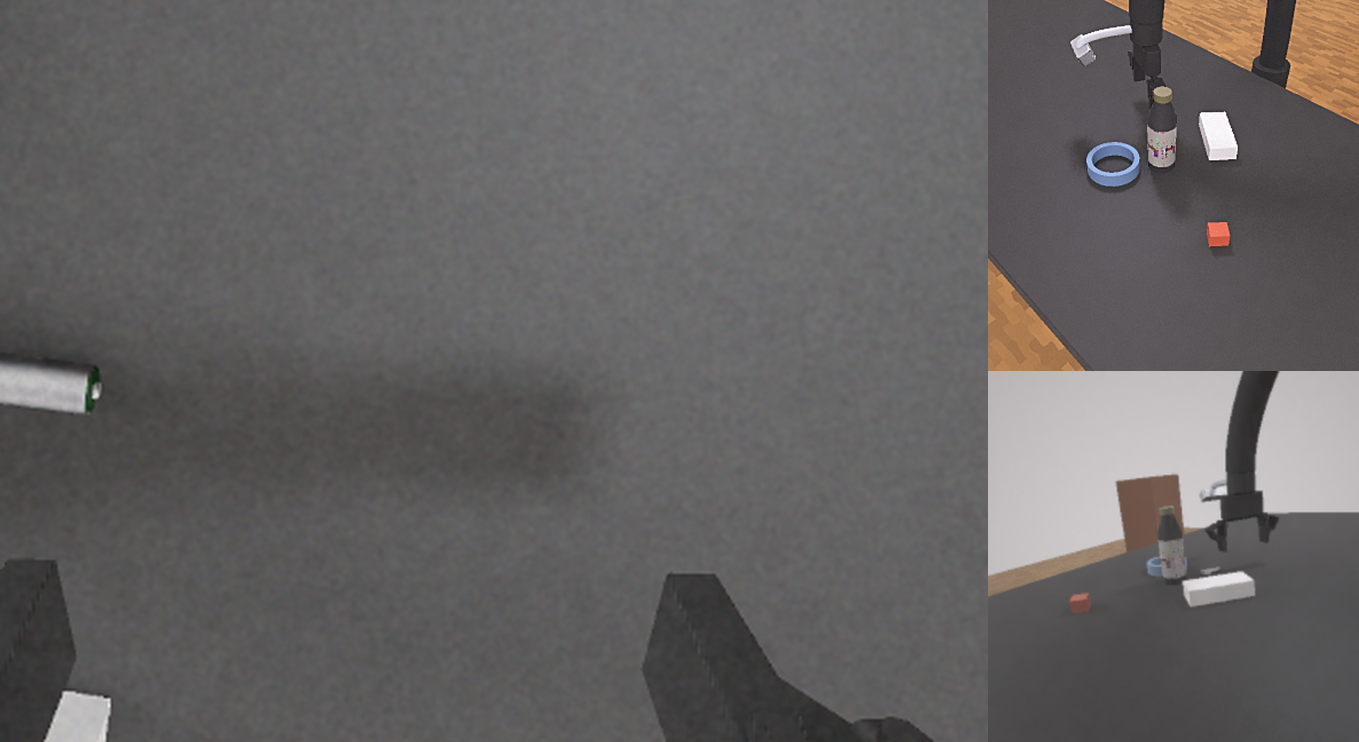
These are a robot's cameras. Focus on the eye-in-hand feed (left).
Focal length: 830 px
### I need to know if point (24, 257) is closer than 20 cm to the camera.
Yes.

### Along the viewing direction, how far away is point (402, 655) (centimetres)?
22.4

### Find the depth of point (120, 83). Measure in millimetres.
136

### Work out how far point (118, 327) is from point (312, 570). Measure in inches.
3.1

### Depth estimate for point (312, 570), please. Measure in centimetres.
20.4

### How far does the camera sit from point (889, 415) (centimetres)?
19.8

